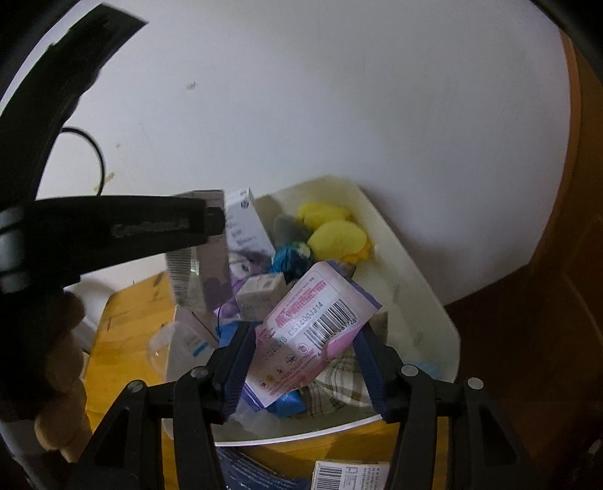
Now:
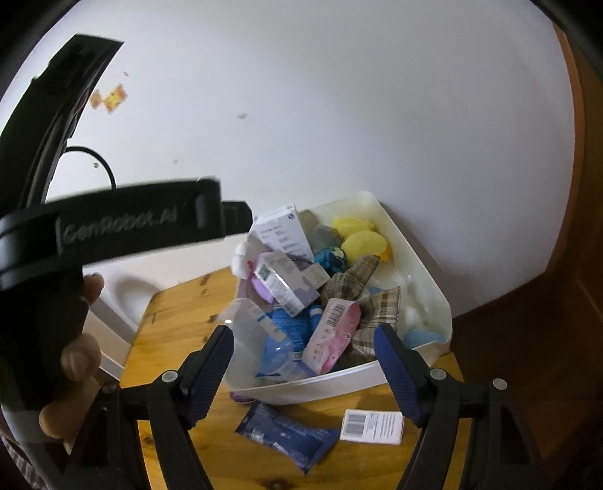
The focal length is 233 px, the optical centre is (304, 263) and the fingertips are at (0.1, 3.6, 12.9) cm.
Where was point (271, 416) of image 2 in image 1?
[229, 459]
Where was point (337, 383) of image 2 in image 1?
[305, 431]
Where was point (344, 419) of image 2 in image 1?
[314, 472]
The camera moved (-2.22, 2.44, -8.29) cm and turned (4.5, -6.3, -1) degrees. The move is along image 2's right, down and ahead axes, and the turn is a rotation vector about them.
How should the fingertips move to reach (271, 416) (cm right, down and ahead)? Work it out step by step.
Same point in image 1: (229, 459)
Lens distortion: too large to triangulate
Estimated depth: about 23.9 cm
Right of the camera: about -4.0 cm
Down from the camera: about 18.8 cm
From the fingertips = (right, down, depth) - fingertips = (-4.0, 18.8, 23.9) - (0.1, 3.6, 12.9) = (-4.1, 15.2, 11.0) cm
Would closing now pinch that exact spot? no
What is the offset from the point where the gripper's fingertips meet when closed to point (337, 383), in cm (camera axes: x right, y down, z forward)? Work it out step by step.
Same point in image 1: (305, 431)
Lens distortion: too large to triangulate
Estimated depth: about 21.8 cm
Right of the camera: about 3.5 cm
Down from the camera: about 12.5 cm
From the fingertips = (right, down, depth) - fingertips = (3.5, 12.5, 21.8) - (0.1, 3.6, 12.9) = (3.4, 8.9, 8.9) cm
Would closing now pinch that exact spot? no
